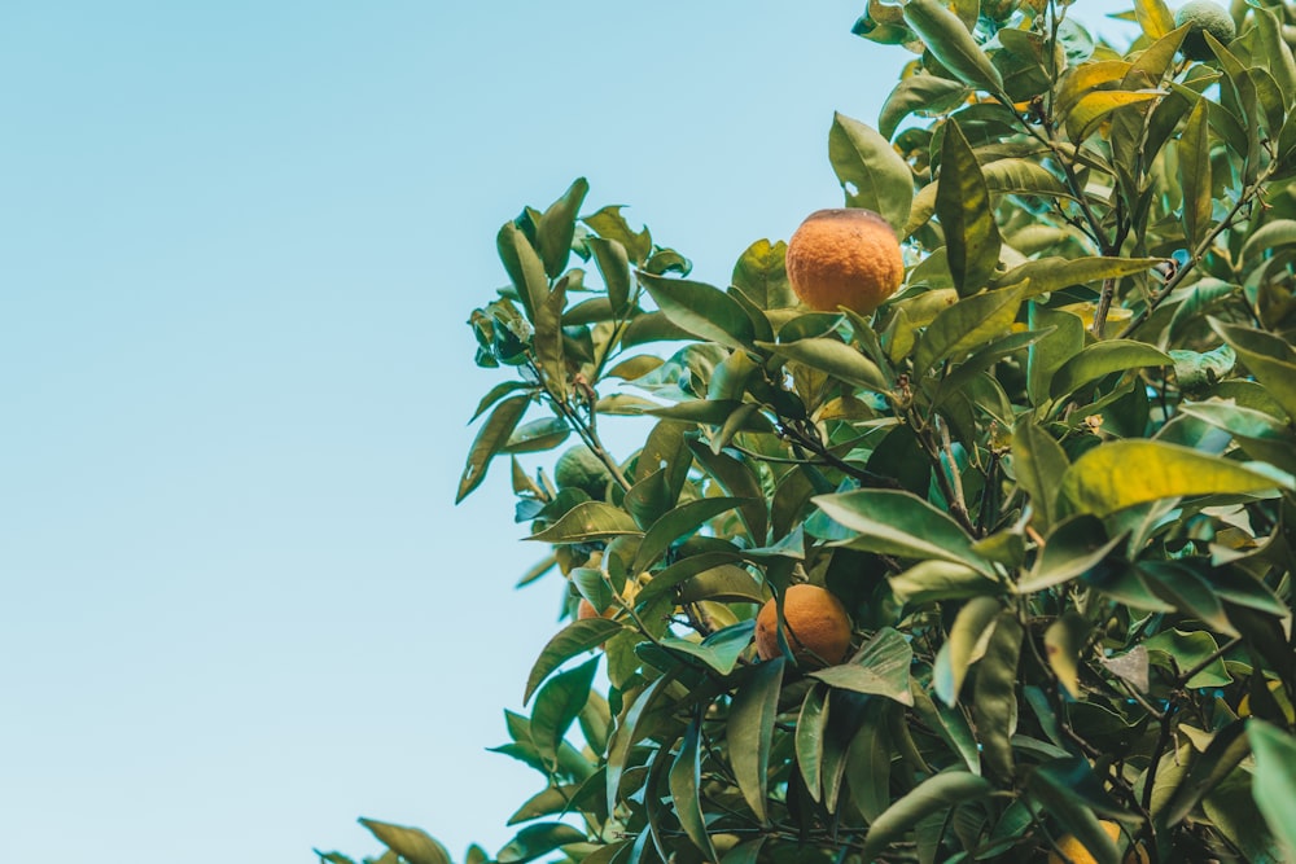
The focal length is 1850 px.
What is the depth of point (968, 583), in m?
1.011
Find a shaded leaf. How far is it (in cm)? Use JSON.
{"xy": [900, 526], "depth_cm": 99.9}
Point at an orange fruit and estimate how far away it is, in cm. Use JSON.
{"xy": [844, 261], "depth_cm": 118.9}
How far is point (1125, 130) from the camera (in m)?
1.354
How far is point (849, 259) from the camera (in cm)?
119.0
